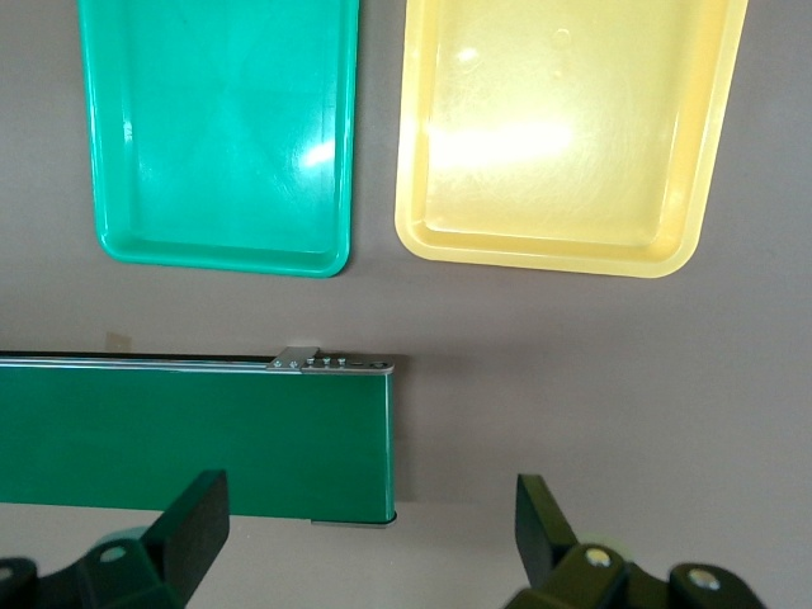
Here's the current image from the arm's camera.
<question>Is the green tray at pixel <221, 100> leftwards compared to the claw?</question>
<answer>Yes</answer>
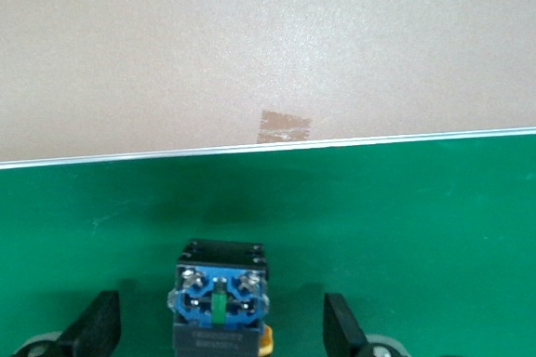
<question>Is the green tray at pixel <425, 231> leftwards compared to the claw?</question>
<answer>No</answer>
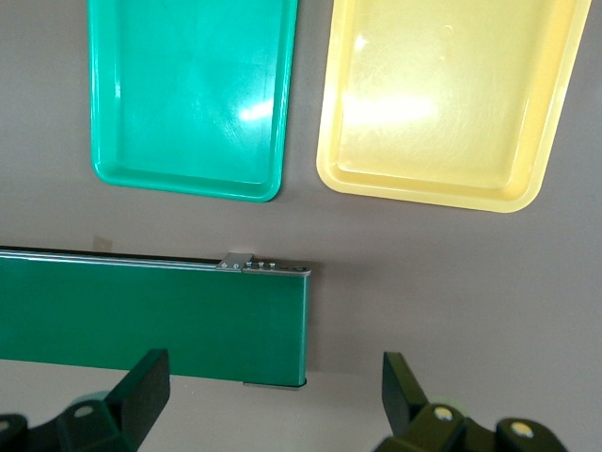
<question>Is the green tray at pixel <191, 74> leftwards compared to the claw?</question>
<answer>Yes</answer>
